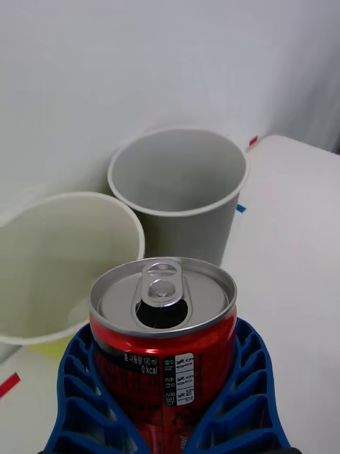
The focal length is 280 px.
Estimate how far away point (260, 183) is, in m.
0.719
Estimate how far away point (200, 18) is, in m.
0.431
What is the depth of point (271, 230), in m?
0.617
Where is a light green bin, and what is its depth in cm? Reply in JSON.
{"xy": [64, 262], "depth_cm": 45.6}
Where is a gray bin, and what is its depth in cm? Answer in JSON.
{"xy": [180, 188], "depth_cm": 54.5}
